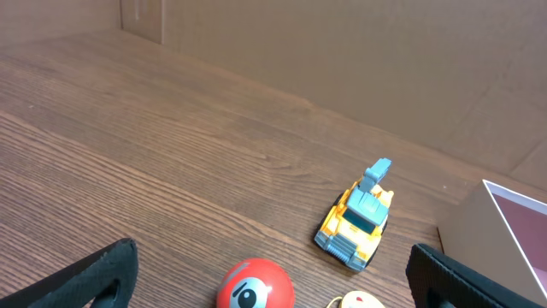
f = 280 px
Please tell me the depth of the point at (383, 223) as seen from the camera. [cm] 27.5 centimeters.
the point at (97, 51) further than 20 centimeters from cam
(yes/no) Yes.
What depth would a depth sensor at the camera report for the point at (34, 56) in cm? 45.6 centimeters.
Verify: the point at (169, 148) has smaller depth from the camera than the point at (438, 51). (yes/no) Yes.
